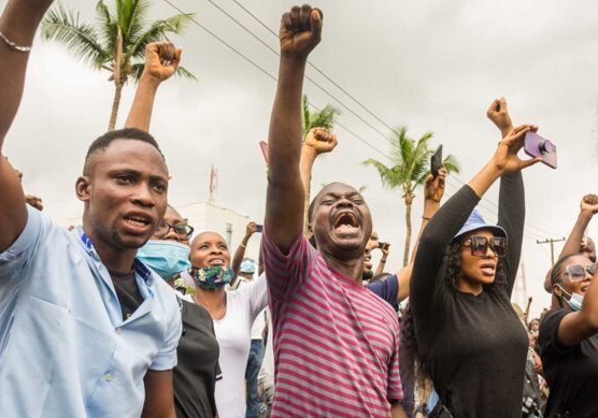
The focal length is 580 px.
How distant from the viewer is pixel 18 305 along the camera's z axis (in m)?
1.60

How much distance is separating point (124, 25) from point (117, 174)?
13.8 metres

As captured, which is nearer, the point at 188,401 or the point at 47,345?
the point at 47,345

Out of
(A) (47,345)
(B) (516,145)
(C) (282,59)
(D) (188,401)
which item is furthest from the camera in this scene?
(B) (516,145)

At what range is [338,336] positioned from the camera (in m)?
2.28

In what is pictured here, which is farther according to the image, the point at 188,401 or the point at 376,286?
the point at 376,286

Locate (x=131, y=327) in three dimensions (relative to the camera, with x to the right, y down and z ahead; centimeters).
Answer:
(-53, 38, 185)

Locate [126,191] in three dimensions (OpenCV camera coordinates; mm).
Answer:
(-597, -59, 2028)

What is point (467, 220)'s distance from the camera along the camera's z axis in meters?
3.11

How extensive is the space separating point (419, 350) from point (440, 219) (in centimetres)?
71

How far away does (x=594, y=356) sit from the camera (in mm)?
3368

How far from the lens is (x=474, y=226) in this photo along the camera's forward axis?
3.22 metres

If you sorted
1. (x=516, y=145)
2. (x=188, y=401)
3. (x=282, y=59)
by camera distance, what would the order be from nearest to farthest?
1. (x=282, y=59)
2. (x=188, y=401)
3. (x=516, y=145)

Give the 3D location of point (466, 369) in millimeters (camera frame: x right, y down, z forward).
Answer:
(812, 778, 2789)

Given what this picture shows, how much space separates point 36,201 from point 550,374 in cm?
325

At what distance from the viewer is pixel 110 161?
207cm

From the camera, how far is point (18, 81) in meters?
1.50

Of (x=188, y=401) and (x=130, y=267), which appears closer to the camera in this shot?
(x=130, y=267)

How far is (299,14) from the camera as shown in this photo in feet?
6.63

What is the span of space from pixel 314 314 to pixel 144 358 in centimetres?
73

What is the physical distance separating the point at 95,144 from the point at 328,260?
1.13 m

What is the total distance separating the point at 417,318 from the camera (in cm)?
297

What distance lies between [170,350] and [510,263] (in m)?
2.16
